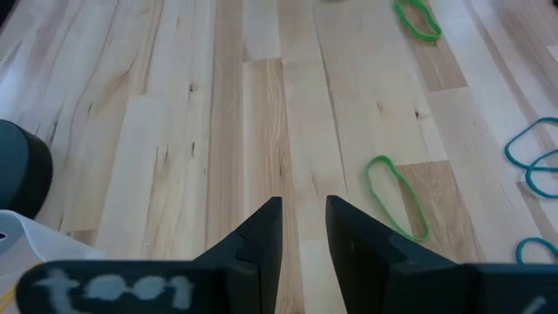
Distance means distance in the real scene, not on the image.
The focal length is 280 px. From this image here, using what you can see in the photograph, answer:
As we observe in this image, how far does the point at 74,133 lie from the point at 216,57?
6.88 inches

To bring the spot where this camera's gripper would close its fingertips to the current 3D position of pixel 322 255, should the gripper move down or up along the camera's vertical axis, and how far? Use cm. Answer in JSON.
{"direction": "down", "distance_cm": 5.4}

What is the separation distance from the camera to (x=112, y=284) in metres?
0.04

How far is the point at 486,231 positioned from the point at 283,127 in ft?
0.60

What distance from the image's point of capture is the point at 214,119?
28.6 centimetres

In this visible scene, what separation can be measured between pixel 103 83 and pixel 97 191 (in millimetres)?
141

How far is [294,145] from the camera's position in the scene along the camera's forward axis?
10.31 inches

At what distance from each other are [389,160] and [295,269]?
0.398ft

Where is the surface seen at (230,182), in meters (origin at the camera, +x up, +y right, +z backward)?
(-0.020, -0.045, -0.252)

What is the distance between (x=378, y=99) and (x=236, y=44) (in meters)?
0.18

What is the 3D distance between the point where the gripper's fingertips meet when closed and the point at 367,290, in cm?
4.3

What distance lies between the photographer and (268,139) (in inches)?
10.54

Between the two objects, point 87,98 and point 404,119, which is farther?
point 87,98

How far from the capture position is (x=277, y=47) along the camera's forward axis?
0.32m

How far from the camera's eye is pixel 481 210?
21.6 cm

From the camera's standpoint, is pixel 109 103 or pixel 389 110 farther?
pixel 109 103

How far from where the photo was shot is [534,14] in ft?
0.98

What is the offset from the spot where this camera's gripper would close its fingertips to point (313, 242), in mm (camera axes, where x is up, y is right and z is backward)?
(-46, 15, -111)

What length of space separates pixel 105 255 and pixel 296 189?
0.556 feet

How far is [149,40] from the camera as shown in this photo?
0.35m

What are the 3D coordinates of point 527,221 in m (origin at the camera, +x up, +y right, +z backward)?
(-0.046, 0.184, -0.209)

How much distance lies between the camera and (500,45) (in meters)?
0.29

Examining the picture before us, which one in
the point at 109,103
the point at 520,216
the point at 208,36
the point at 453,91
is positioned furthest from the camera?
the point at 208,36

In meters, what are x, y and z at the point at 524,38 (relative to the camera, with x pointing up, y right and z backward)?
(0.124, 0.249, -0.286)

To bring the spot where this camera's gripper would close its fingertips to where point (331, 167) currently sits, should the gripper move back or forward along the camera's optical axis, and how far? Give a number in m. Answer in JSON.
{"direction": "forward", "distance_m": 0.138}

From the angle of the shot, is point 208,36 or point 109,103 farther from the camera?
point 208,36

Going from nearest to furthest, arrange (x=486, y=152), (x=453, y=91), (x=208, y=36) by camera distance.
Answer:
(x=486, y=152)
(x=453, y=91)
(x=208, y=36)
